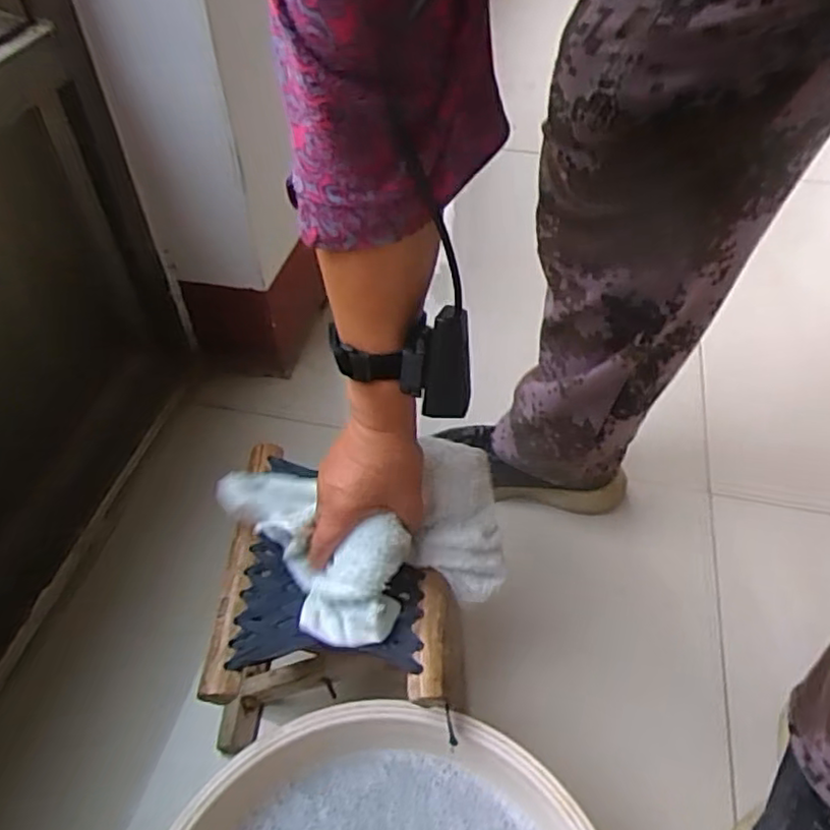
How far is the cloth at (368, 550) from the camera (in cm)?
54.8
